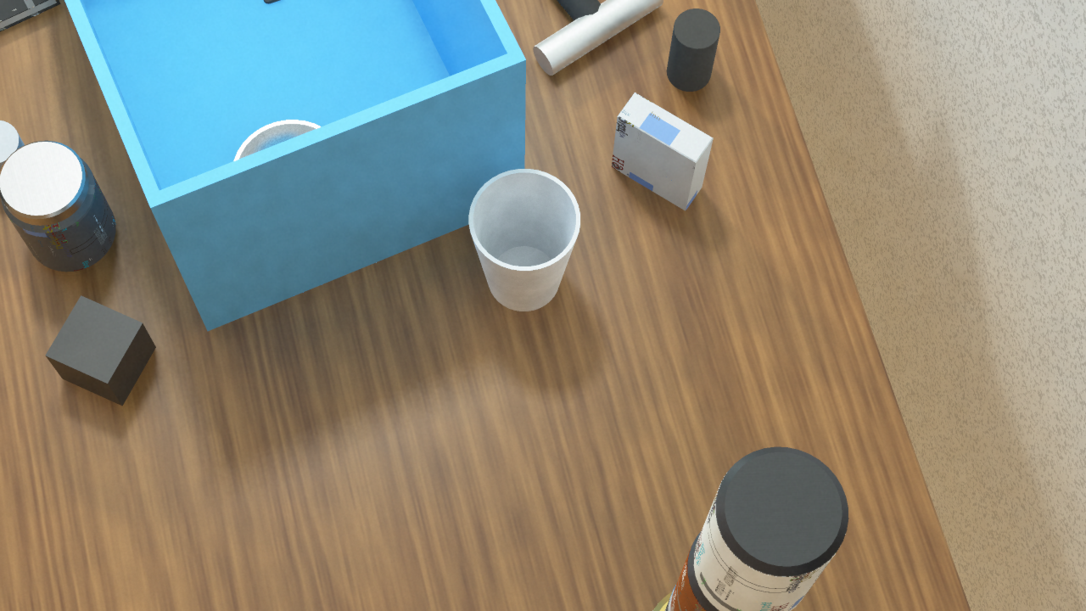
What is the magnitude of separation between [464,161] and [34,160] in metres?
0.31

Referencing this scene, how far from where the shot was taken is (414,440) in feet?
4.18

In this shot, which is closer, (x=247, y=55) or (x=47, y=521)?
(x=47, y=521)

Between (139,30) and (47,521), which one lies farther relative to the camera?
(139,30)

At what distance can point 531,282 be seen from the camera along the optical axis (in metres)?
1.24

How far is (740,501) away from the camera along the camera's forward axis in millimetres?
861

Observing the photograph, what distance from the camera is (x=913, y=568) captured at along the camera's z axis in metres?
1.25

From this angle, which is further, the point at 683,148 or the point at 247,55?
the point at 247,55

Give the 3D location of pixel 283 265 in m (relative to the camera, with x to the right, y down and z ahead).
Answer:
(-0.187, -0.029, 1.260)

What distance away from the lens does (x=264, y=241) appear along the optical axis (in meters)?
1.21

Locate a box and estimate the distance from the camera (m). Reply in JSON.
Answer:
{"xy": [660, 151], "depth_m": 1.286}

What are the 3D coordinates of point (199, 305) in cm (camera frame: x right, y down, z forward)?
(-24.8, 0.0, 125.9)

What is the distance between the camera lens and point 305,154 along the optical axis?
1.12 metres

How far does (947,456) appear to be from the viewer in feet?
5.52

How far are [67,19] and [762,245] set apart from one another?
0.58 m

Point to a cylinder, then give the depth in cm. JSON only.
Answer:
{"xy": [692, 49], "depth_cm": 132.3}

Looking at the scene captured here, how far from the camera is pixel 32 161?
49.03 inches

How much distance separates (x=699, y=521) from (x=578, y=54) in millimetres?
383

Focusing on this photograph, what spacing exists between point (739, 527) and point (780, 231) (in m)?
0.52
